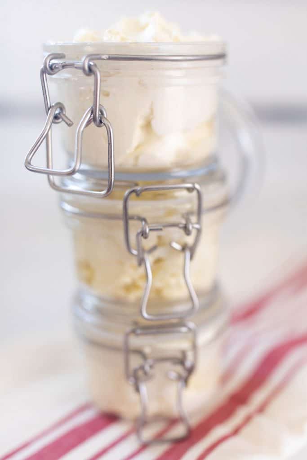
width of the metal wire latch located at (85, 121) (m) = 0.03
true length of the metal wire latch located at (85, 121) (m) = 0.05
